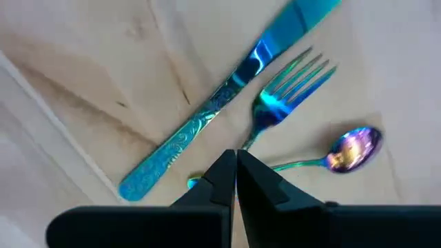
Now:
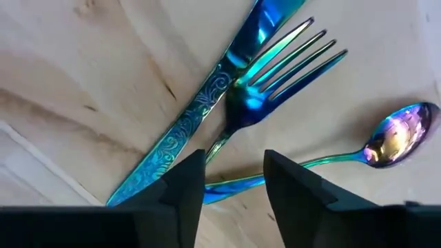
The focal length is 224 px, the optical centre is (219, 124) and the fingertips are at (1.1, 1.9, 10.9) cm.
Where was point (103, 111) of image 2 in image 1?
[131, 108]
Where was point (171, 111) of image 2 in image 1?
[184, 112]
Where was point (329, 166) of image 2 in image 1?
[300, 169]
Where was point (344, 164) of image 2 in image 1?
[311, 168]
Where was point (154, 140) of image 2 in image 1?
[167, 134]
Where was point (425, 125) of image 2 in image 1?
[373, 144]
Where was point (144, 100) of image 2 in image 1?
[164, 102]
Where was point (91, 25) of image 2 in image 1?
[135, 43]
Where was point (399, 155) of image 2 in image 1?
[353, 164]
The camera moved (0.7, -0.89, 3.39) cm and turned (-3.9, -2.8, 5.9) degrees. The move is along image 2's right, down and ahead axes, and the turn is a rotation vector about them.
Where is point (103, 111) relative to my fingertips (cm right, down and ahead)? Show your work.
Match in image 1: (131, 108)
Lens distortion: small
Corrected for the turn = (131, 108) rotated by (3.9, 2.8, -5.9) degrees = (141, 102)
Disparity in x = 141 − 103 = 38 px
Pixels from centre = 141 − 219 = -78 px
Depth = (focal length × move right − pixels from centre × move ahead) ÷ disparity = (224 × 0.7 − (-78) × 3.39) ÷ 38 = (156.8 − (-264.42)) ÷ 38 = 421.22 ÷ 38 = 11.1 cm
Right of the camera = (x − centre x) × depth ÷ focal length = (103 − 219) × 11.1 ÷ 224 = -5.7 cm
Down from the camera = (y − centre y) × depth ÷ focal length = (111 − 124) × 11.1 ÷ 224 = -0.6 cm
From the fingertips = (right, down, depth) − fingertips = (-5.7, -0.6, 11.1) − (1.1, 1.9, 10.9) = (-6.8, -2.5, 0.2) cm
Between the fingers? no
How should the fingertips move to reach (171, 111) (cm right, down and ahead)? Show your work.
Match in image 1: (184, 112)
Lens distortion: small
Corrected for the turn = (184, 112) rotated by (3.9, 2.8, -5.9) degrees = (193, 100)
Disparity in x = 193 − 171 = 22 px
Pixels from centre = 193 − 219 = -26 px
Depth = (focal length × move right − pixels from centre × move ahead) ÷ disparity = (224 × 0.7 − (-26) × 3.39) ÷ 22 = (156.8 − (-88.14)) ÷ 22 = 244.94 ÷ 22 = 11.1 cm
Right of the camera = (x − centre x) × depth ÷ focal length = (171 − 219) × 11.1 ÷ 224 = -2.4 cm
Down from the camera = (y − centre y) × depth ÷ focal length = (111 − 124) × 11.1 ÷ 224 = -0.6 cm
From the fingertips = (right, down, depth) − fingertips = (-2.4, -0.6, 11.1) − (1.1, 1.9, 10.9) = (-3.5, -2.5, 0.2) cm
Between the fingers? no
